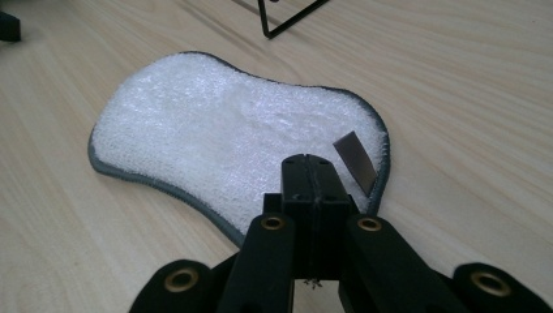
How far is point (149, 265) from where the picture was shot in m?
0.133

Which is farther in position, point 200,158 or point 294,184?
point 200,158

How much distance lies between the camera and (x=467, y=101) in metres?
0.160

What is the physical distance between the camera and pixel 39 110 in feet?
0.652

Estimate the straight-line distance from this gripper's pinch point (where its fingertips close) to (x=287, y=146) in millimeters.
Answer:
33

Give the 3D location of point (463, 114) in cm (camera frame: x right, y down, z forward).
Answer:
(10.4, -2.3, 15.6)

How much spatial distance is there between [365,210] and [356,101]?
7.1 centimetres

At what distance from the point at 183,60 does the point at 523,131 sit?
201mm

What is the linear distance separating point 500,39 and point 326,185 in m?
0.183

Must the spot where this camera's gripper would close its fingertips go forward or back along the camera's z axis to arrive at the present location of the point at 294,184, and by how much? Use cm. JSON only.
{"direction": "back", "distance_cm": 2.8}

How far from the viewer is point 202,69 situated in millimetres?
181

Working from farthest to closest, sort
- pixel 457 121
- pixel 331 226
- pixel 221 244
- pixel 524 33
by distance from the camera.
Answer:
pixel 524 33, pixel 457 121, pixel 221 244, pixel 331 226

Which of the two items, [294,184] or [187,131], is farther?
[187,131]

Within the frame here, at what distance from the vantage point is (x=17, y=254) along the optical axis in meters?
0.144

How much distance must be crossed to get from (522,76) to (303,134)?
0.136 metres

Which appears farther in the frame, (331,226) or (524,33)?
(524,33)

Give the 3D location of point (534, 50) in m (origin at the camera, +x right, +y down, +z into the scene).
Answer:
(0.159, -0.065, 0.174)

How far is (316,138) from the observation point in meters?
0.143

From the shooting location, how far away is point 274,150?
5.59 inches

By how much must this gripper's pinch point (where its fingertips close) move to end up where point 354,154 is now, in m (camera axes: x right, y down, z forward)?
(0.022, -0.007, 0.001)

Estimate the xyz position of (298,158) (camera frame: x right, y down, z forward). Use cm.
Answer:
(0.8, 0.1, 10.8)

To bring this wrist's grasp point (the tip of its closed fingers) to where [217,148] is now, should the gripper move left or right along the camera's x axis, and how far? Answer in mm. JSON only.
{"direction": "left", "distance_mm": 41}

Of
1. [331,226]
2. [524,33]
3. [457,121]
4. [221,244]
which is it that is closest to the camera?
[331,226]

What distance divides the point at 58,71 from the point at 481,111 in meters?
0.294

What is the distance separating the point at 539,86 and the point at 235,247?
18.8 centimetres

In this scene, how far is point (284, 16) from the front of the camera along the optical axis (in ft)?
0.722

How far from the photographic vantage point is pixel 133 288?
0.128 meters
